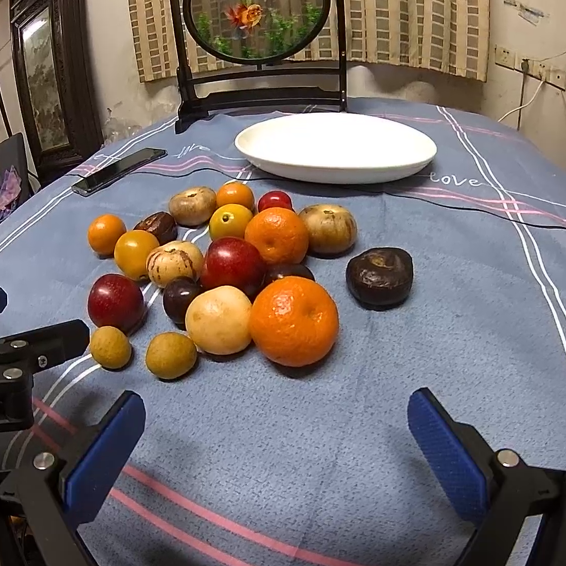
The location of the white oval plate seen at (328, 148): how do I move the orange fruit seen at (294, 315) there, using the camera's left/right, up/down and forward/back? Measure in metres.
Answer: right: 0.062; up: 0.216; forward: 0.247
Is the orange fruit seen at (294, 315) too wide to be grasped by fingers that can open only to 0.02 meters? (yes/no)
Answer: Yes.
In the frame, which way do you look from the phone to find the orange fruit seen at (294, 315): down or up?
Answer: down
Is the phone sitting left or right of the orange fruit seen at (294, 315) in the photo?
Answer: left
If the robot picked up the phone and set it down at the orange fruit seen at (294, 315), would the object move farther from the camera or closer to the camera?
Answer: closer
